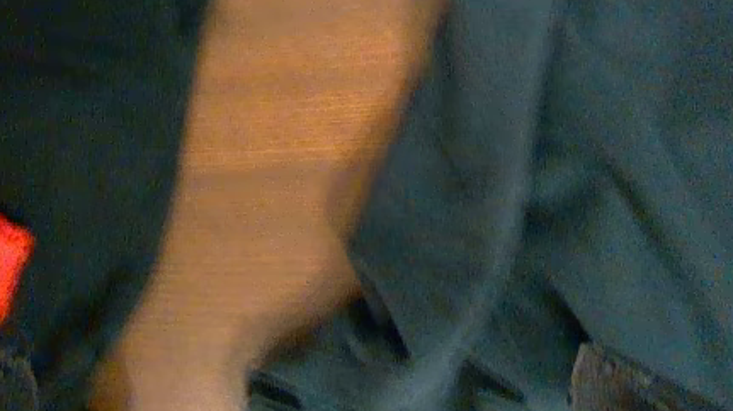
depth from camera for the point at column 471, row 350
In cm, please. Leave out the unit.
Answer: 28.9
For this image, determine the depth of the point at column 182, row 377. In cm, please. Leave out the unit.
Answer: 31.5
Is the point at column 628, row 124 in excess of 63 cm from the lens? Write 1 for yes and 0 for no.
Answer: 0
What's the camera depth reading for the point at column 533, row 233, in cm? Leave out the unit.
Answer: 28.4
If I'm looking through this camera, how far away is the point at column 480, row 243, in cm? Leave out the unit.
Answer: 28.8
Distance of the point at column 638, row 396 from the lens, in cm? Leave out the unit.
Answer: 8.2
